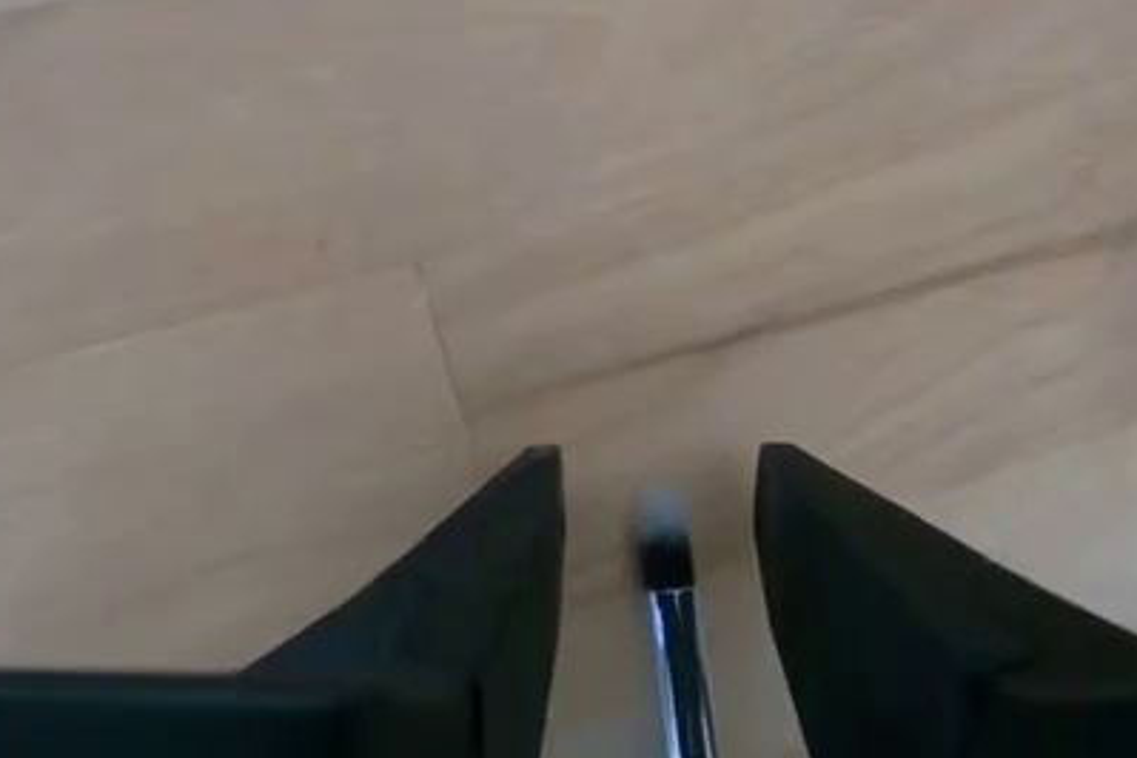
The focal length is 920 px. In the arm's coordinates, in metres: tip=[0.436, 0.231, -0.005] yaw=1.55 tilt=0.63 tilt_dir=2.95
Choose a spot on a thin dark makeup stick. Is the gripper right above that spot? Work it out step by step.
Thin dark makeup stick: pixel (668, 636)
Going straight down, the gripper lands at: (648, 477)
Offset right in the picture ≈ 0.002 m
Offset up in the picture ≈ -0.018 m
Picture right, in the arm's axes = (cos(yaw), sin(yaw)) = (cos(1.55), sin(1.55)) = (0.021, 1.000)
Picture up, in the arm's axes = (-sin(yaw), cos(yaw)) = (-1.000, 0.021)
Move = offset right * picture right + offset up * picture up = 0.002 * (0.021, 1.000) + (-0.018) * (-1.000, 0.021) = (0.018, 0.002) m
Target = tip + move = (0.436, 0.231) + (0.018, 0.002) = (0.454, 0.233) m
Distance to move = sqrt(0.018^2 + 0.002^2) = 0.018 m
Lined up (within 0.02 m)? 0.018 < 0.02, so yes
